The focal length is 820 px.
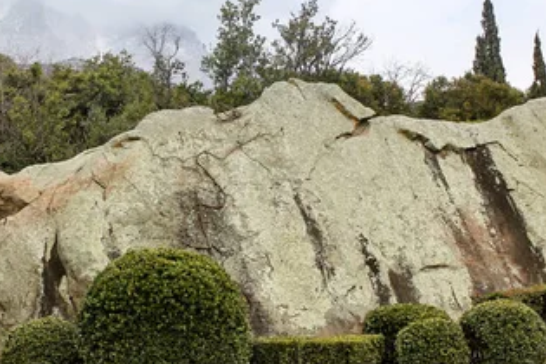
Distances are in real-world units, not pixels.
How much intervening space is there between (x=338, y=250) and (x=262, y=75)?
439 inches

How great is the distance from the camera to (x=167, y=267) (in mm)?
9955

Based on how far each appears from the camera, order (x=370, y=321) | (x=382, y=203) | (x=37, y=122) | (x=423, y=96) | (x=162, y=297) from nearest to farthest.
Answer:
(x=162, y=297)
(x=370, y=321)
(x=382, y=203)
(x=37, y=122)
(x=423, y=96)

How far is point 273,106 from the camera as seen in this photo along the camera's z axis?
48.0ft

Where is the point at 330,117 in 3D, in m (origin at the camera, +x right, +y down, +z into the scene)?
(1.03, -1.18, 15.02)

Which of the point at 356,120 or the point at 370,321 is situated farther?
the point at 356,120

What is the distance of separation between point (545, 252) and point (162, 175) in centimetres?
717

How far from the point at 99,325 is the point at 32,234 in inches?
131

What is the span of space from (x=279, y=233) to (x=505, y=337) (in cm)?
394

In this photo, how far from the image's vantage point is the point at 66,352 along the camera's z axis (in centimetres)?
1031

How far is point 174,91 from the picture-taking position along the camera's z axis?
920 inches

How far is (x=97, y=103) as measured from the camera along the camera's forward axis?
65.7 feet

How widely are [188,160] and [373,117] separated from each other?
3984 millimetres

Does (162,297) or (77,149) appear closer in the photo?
(162,297)

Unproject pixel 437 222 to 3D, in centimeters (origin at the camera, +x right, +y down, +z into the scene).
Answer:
(291, 72, 1476)

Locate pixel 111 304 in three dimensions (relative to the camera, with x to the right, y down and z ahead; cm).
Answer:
(-195, 148, 978)

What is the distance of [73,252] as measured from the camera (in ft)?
39.9

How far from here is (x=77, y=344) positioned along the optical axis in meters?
10.3

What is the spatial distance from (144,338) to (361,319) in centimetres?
424

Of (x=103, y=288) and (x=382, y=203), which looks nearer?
(x=103, y=288)

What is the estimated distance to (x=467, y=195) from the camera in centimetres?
1546

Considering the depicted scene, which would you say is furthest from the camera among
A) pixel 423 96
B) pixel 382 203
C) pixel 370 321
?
pixel 423 96

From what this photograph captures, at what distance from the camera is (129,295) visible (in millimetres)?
9752
